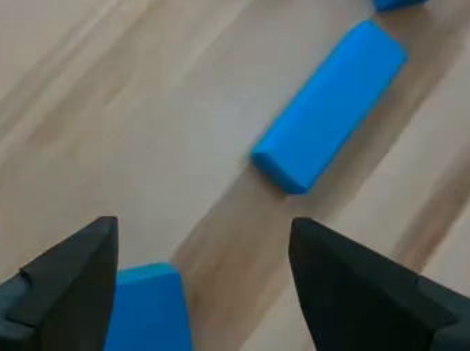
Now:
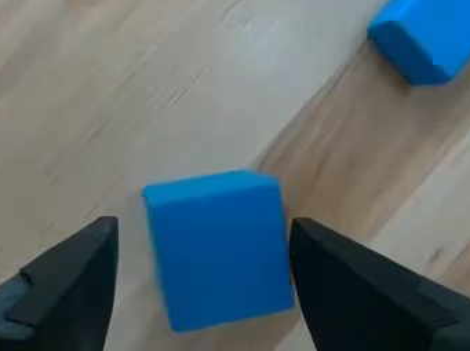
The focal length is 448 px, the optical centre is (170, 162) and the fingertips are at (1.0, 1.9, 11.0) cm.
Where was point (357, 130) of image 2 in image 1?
[247, 229]
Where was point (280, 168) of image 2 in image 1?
[190, 261]
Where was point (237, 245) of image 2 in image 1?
[152, 320]
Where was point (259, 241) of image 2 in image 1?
[172, 316]
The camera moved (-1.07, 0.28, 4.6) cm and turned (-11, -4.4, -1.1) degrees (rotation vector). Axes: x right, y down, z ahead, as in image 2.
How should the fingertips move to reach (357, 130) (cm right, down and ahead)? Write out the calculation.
Same point in image 1: (247, 229)
Lens distortion: small
Without the rotation = (247, 229) rotated by (11, 4.4, 1.1) degrees = (282, 145)
Shift in x = 282 - 357 = -75 px
Pixels from centre = 282 - 170 = 112 px
Depth = (focal length × move right - pixels from centre × move ahead) / shift = (448 × (-1.07) - 112 × 4.6) / (-75) = (-479.36 - 515.2) / (-75) = -994.56 / (-75) = 13.3 cm
Right of the camera = (x - centre x) × depth / focal length = (357 - 170) × 13.3 / 448 = 5.6 cm
Down from the camera = (y - centre y) × depth / focal length = (130 - 162) × 13.3 / 448 = -1.0 cm
Offset = (right, down, depth) - fingertips = (5.6, -1.0, 13.3) - (1.0, 1.9, 11.0) = (4.6, -2.9, 2.3) cm
Would closing now pinch that exact spot? no
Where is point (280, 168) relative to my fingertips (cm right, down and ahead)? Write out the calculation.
Same point in image 1: (190, 261)
Lens distortion: small
Without the rotation = (190, 261) rotated by (11, 4.4, 1.1) degrees = (223, 174)
Shift in x = 223 - 280 = -57 px
Pixels from centre = 223 - 170 = 53 px
Depth = (focal length × move right - pixels from centre × move ahead) / shift = (448 × (-1.07) - 53 × 4.6) / (-57) = (-479.36 - 243.8) / (-57) = -723.16 / (-57) = 12.7 cm
Right of the camera = (x - centre x) × depth / focal length = (280 - 170) × 12.7 / 448 = 3.1 cm
Down from the camera = (y - centre y) × depth / focal length = (168 - 162) × 12.7 / 448 = 0.2 cm
Offset = (right, down, depth) - fingertips = (3.1, 0.2, 12.7) - (1.0, 1.9, 11.0) = (2.1, -1.7, 1.7) cm
Would closing now pinch that exact spot? no
